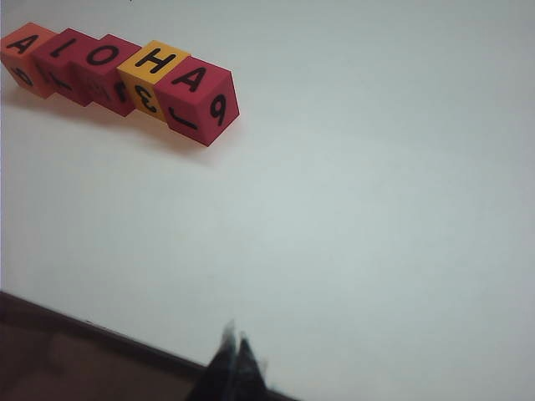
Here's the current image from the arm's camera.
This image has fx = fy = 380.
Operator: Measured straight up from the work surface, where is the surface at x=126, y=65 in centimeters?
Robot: 5 centimeters.
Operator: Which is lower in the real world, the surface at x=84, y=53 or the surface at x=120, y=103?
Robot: The surface at x=120, y=103.
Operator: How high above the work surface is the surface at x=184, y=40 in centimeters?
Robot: 0 centimeters.
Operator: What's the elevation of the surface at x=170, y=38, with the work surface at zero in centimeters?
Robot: 0 centimeters.
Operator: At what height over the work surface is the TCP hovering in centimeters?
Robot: 16 centimeters.
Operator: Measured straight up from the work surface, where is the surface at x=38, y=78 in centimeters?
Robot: 2 centimeters.
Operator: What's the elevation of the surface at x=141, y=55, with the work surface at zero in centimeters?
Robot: 5 centimeters.
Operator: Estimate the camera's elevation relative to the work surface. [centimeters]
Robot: 26 centimeters.
